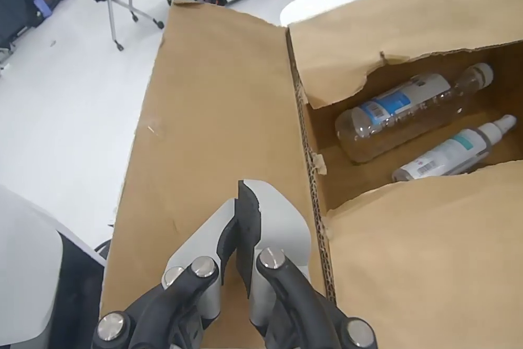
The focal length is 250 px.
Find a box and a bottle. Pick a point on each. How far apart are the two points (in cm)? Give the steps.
Box: at (475, 262), depth ~ 12.2 cm
Bottle: at (366, 131), depth ~ 28.1 cm
Difference across the image ~ 11.3 cm
Depth difference = 28.1 - 12.2 = 15.9 cm
Distance = sqrt(difference across the image**2 + depth difference**2) = sqrt(11.3**2 + 15.9**2) = 19.5 cm
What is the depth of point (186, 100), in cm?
17.6
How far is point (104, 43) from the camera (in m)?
2.279
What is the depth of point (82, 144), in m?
1.757
